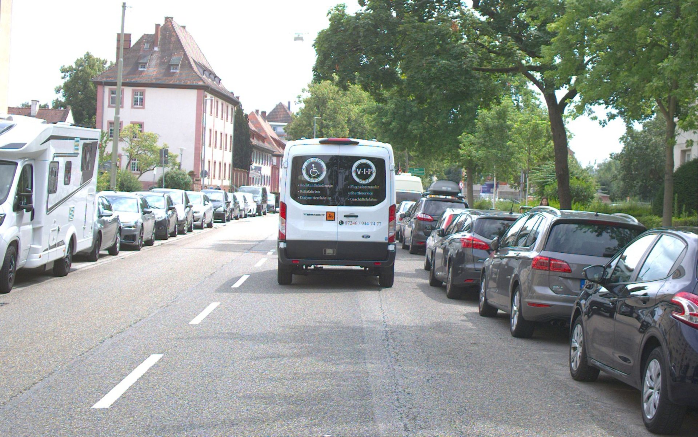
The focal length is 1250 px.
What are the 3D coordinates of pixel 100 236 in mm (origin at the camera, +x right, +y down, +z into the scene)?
(-4885, 448, 24746)

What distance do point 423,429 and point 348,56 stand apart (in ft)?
98.4

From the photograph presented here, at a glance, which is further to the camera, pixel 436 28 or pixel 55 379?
pixel 436 28

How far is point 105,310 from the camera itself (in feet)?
54.7

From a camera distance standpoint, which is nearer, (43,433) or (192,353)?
(43,433)

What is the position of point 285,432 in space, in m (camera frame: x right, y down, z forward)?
(-0.40, 1.42, 8.15)

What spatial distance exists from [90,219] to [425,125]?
43037mm

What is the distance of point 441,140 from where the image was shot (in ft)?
220

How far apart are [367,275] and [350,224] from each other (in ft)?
4.39

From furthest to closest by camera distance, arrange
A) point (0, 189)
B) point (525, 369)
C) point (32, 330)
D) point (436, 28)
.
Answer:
point (436, 28) > point (0, 189) > point (32, 330) > point (525, 369)

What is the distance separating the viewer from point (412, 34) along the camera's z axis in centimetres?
4105

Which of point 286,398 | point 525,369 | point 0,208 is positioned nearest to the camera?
point 286,398

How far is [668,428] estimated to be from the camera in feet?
28.0

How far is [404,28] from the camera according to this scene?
3671 cm

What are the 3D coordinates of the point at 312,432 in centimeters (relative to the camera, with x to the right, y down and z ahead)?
(-22, 141, 808)

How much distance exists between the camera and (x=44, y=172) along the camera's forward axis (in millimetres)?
20331

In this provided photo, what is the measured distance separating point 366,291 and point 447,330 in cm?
545

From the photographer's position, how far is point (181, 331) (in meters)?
14.2

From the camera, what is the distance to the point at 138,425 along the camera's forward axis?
8.38 m

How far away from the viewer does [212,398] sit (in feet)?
31.0

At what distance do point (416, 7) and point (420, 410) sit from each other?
3438 cm

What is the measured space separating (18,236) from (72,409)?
10.5m

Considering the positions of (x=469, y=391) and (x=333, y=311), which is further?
(x=333, y=311)
